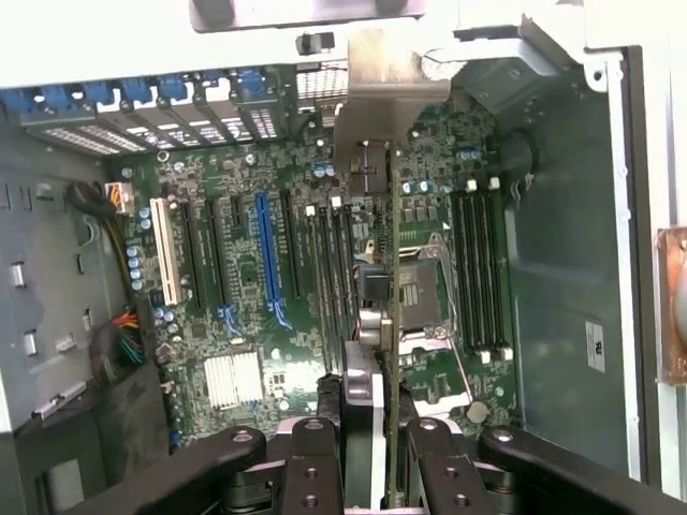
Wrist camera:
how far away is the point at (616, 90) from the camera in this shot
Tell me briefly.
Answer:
The depth is 21.7 cm.
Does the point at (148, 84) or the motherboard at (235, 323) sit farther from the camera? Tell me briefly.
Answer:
The motherboard at (235, 323) is further.
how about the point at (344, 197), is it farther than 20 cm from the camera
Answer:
yes
